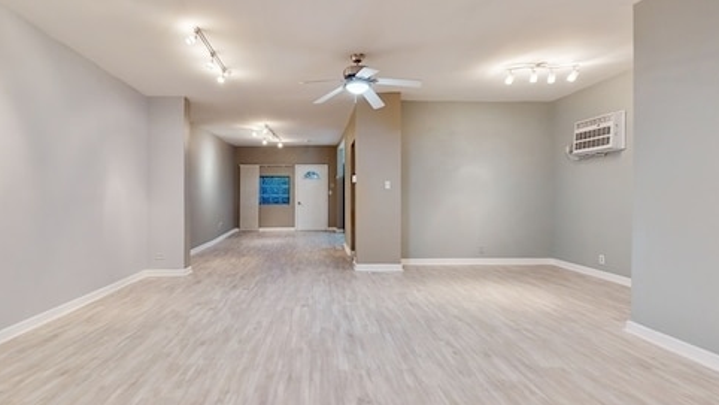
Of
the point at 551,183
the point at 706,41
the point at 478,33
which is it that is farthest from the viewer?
the point at 551,183

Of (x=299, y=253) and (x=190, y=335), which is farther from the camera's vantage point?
(x=299, y=253)

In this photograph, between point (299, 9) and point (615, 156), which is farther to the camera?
point (615, 156)

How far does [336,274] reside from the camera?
19.8 feet

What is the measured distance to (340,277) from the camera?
19.1ft

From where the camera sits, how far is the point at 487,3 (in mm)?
3319

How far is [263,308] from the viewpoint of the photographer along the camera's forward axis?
163 inches

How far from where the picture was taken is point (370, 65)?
467 centimetres

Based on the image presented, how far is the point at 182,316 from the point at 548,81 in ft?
17.7

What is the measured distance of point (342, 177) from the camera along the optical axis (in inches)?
461

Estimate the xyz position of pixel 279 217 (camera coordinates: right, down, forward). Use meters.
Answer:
(-2.63, 0.48, 12.60)

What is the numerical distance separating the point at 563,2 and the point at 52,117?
184 inches

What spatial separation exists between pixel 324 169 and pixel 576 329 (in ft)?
31.3

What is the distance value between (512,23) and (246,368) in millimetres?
3661

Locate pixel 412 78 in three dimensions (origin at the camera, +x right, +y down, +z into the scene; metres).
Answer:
(0.69, -1.67, 5.41)

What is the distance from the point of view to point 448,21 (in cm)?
362

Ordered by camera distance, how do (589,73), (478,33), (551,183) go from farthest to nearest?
(551,183), (589,73), (478,33)

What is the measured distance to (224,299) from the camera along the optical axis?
448cm

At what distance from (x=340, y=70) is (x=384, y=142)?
1.65 metres

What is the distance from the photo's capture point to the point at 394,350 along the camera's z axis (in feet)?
10.3

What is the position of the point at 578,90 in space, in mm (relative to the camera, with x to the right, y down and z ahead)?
(3309, -1723, 6413)

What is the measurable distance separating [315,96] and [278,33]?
2391 millimetres

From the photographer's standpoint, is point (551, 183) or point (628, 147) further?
point (551, 183)
